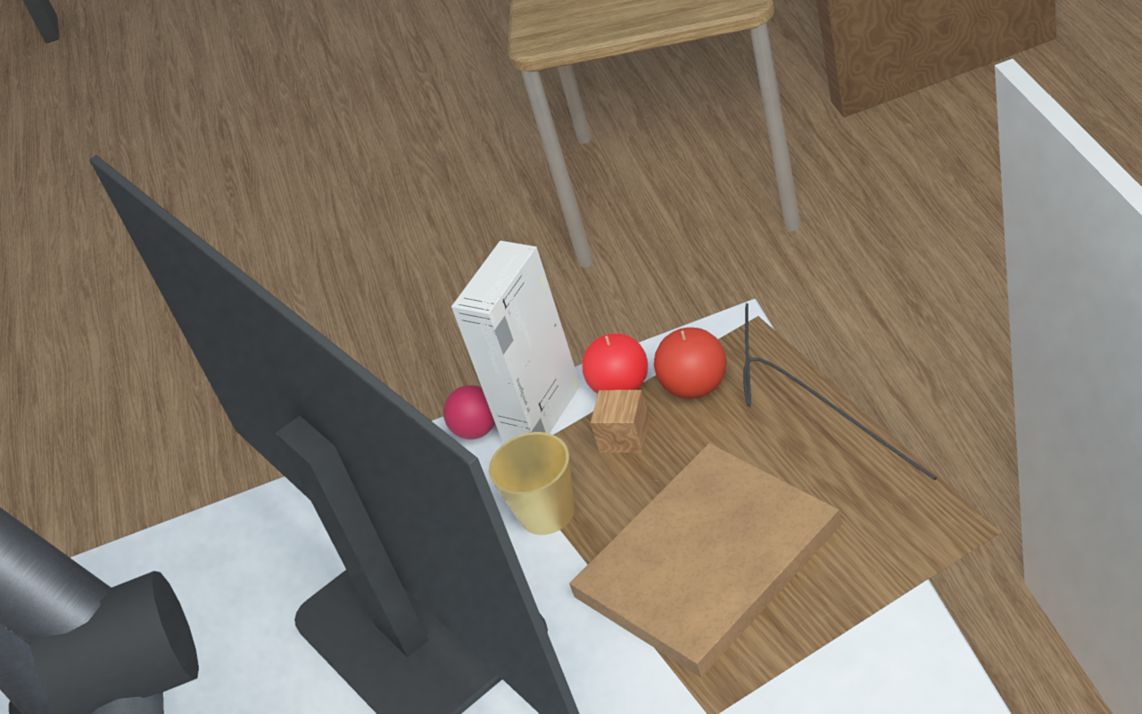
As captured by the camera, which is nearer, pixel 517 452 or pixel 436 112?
pixel 517 452

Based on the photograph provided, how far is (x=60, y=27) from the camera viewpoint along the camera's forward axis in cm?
407.9

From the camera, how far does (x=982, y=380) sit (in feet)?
8.249

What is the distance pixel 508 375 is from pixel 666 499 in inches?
7.73

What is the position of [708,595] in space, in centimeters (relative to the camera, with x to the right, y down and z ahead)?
(12.3, 21.3, 143.9)

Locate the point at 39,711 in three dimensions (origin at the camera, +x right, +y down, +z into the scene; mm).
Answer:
(-427, 285, 1293)

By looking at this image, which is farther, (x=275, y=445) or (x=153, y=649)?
(x=275, y=445)

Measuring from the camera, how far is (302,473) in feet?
4.438

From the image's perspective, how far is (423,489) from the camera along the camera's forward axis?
1.170 meters

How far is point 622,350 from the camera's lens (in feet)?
5.374

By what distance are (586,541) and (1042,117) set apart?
609 millimetres

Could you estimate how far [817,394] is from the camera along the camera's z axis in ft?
5.285

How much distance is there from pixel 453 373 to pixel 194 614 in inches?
48.96

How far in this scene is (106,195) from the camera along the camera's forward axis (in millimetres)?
3468

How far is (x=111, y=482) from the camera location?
280.7cm

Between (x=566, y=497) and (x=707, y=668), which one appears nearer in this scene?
(x=707, y=668)

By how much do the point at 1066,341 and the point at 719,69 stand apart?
5.466ft
